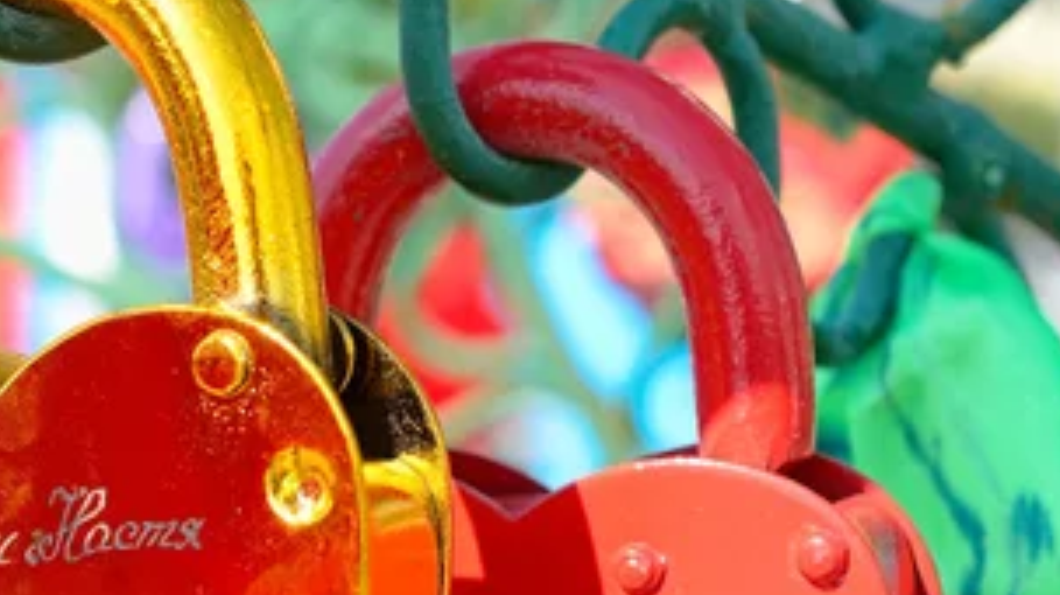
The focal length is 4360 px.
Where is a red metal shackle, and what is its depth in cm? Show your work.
Location: (652, 176)
Edge pixels: (379, 99), (809, 327)
Size in pixels = sqrt((809 - 379)**2 + (327 - 99)**2) = 487 px
True size ~ 4.2 cm
Distance = focal length * true size / size in pixels = 4360 * 4.2 / 487 = 37.6 cm
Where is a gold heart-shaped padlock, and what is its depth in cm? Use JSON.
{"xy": [145, 523], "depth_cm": 33.3}
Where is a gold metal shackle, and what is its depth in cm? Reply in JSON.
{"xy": [166, 54], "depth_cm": 33.6}
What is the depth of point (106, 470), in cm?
33.5
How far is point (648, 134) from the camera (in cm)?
37.6
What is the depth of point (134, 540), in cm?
33.3
